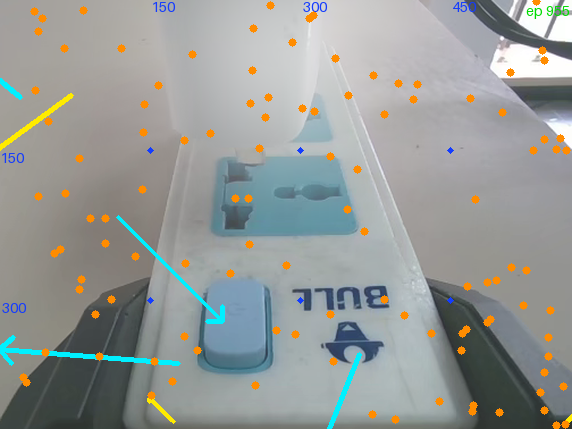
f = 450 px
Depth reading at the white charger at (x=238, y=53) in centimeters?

6.9cm

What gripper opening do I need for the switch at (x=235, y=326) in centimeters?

1.3cm

